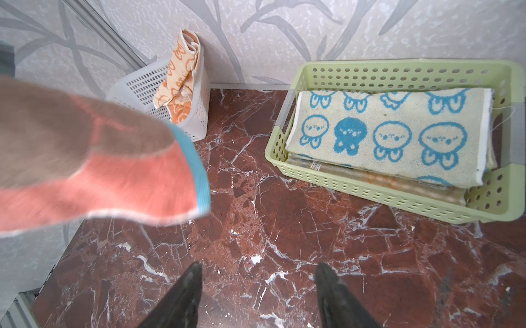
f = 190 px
**Question:** Does the part of the green basket located at (370, 196) fall inside the right half of the frame?
**Answer:** yes

**Question:** Suppose the folded blue bunny towel located at (383, 133) gets nudged to the left in the picture; would it end up more centred?
**Answer:** yes

